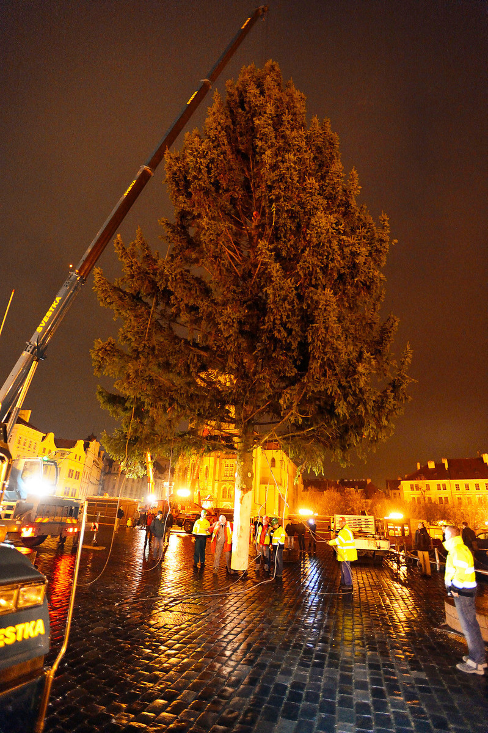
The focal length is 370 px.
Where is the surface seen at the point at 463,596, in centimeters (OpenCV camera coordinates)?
(335, 352, 568)

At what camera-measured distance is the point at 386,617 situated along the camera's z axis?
8.18 meters

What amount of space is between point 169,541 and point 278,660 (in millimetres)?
18550

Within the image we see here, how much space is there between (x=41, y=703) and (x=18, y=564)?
0.89 m

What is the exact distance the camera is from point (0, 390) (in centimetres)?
977

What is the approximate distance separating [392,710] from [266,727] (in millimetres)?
1556

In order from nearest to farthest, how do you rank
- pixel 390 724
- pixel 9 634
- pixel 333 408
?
pixel 9 634 < pixel 390 724 < pixel 333 408

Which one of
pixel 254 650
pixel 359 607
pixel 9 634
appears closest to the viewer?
pixel 9 634

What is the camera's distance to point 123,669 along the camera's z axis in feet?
15.9

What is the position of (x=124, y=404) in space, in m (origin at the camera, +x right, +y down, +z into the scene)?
(-4.00, 1.25, 12.40)

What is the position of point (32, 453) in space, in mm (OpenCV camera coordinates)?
(-39327, 16197, 69062)

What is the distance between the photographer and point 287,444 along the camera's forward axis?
1245 cm

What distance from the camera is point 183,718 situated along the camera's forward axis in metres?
3.81

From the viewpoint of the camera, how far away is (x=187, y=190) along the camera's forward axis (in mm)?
12984

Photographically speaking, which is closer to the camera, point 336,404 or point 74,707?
point 74,707

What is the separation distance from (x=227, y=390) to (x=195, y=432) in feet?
6.86

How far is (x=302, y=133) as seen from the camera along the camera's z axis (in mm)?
12008

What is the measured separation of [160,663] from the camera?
201 inches

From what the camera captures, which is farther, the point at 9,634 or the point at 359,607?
the point at 359,607

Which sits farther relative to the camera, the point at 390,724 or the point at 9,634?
the point at 390,724

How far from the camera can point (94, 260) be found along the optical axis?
12414 mm

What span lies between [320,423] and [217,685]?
297 inches

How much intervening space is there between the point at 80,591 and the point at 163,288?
28.0 feet
